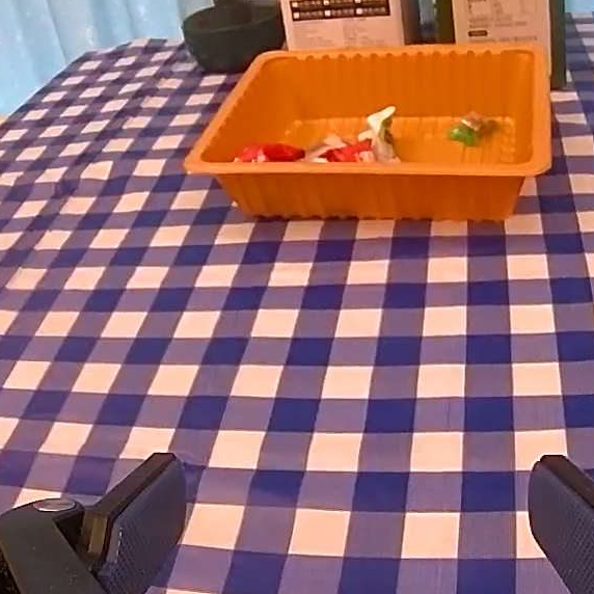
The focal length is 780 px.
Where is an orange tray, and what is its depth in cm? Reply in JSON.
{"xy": [293, 96], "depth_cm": 73.0}
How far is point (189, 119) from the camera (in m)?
0.80
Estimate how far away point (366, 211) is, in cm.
59.4
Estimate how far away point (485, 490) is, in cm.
38.3
